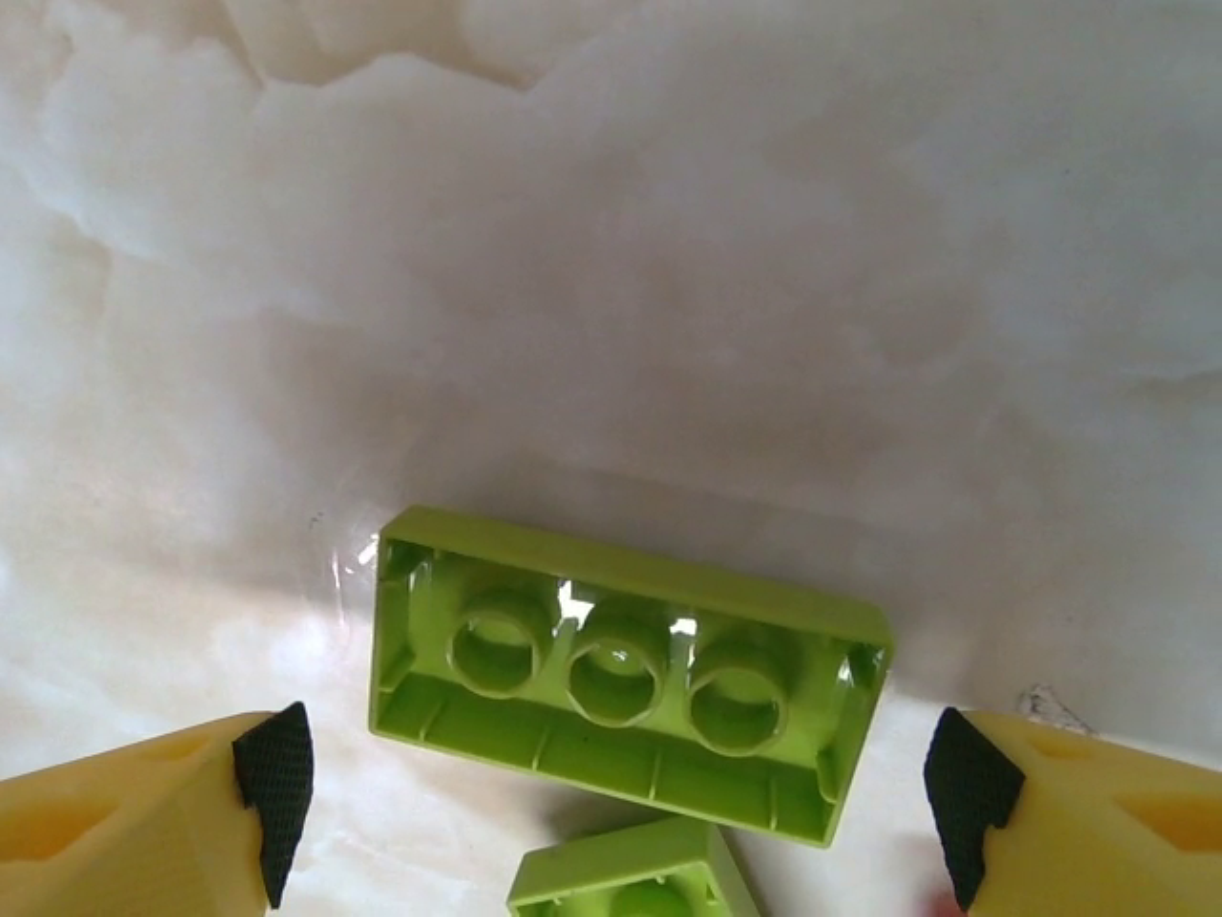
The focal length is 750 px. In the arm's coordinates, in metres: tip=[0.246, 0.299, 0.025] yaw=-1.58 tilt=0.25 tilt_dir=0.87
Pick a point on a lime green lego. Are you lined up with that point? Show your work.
Lime green lego: at (690, 688)
Going straight down, the gripper lands at: (623, 725)
Gap right in the image ≈ 0.009 m
Gap up in the image ≈ 0.006 m
Image right, in the arm's axes = (cos(yaw), sin(yaw)) = (cos(-1.58), sin(-1.58)) = (-0.009, -1.000)
Image up, in the arm's axes = (-sin(yaw), cos(yaw)) = (1.000, -0.009)
Move = gap right × image right + gap up × image up = 0.009 × (-0.009, -1.000) + 0.006 × (1.000, -0.009) = (0.006, -0.009) m
Goal = tip + move = (0.246, 0.299) + (0.006, -0.009) = (0.252, 0.290) m
Distance to move = √(0.006² + (-0.009)²) = 0.011 m
Lined up (within 0.02 m)? 0.011 < 0.02, so yes
